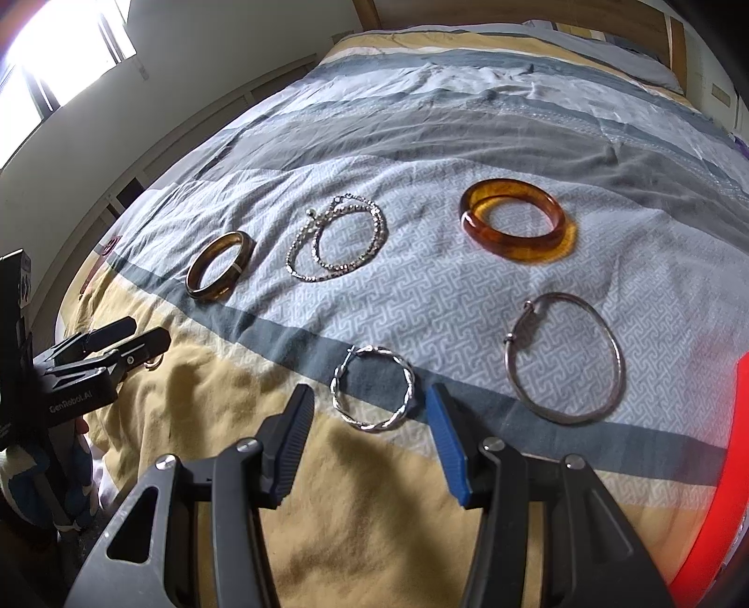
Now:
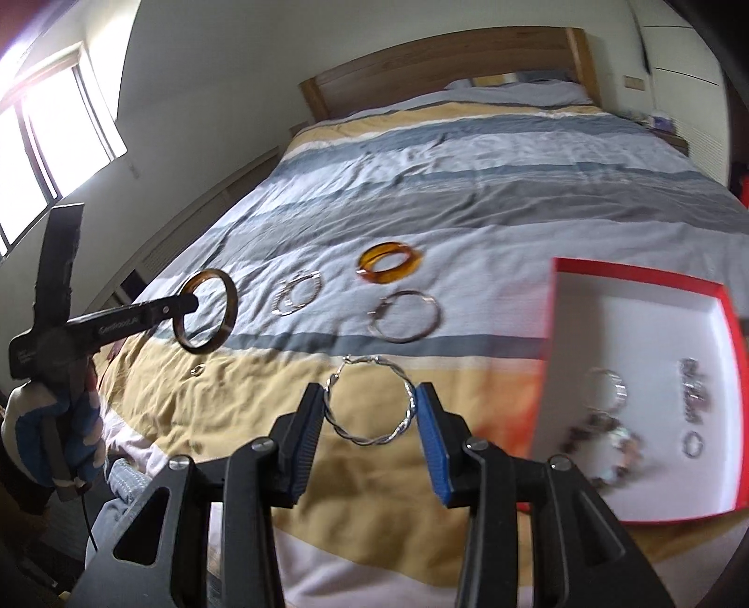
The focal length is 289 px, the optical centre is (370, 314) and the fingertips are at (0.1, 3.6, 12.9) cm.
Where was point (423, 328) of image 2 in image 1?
[601, 397]
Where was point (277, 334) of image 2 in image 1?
[288, 325]
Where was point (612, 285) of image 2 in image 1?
out of view
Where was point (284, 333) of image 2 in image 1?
[302, 328]
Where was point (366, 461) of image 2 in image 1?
out of view
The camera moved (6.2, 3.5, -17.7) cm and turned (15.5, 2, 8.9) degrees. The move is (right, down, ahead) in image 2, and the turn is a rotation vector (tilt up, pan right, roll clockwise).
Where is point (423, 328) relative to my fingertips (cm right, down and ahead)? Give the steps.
In image 1: (601, 397)
Lens distortion: too large to triangulate
Depth by eye ~ 26.7 cm
Right of the camera = (x - centre x) * depth / focal length = (423 - 370) * 26.7 / 289 = 4.9 cm
Down from the camera = (y - centre y) * depth / focal length = (328 - 314) * 26.7 / 289 = 1.3 cm
From the fingertips = (right, down, depth) - fingertips = (4.9, 1.3, 26.7) - (0.1, 3.6, 12.9) = (4.8, -2.3, 13.8) cm
Would closing now pinch that exact spot? no
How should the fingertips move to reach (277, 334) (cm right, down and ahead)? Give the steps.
In image 1: (288, 325)
Lens distortion: small
With the camera's turn undone = (288, 325) rotated by (-15.5, -2, -8.9) degrees = (281, 421)
Disparity in y = 421 - 334 = 87 px
Pixels from centre = 421 - 314 = 107 px
Depth = (focal length * move down - pixels from centre * move ahead) / disparity = (289 * 3.5 - 107 * (-17.7)) / 87 = (1011.5 - (-1893.9)) / 87 = 2905.4 / 87 = 33.4 cm
Right of the camera ~ -11.2 cm
Down from the camera ~ 2.3 cm
From the fingertips = (right, down, depth) - fingertips = (-11.2, 2.3, 33.4) - (0.1, 3.6, 12.9) = (-11.3, -1.3, 20.5) cm
Would closing now pinch that exact spot? no
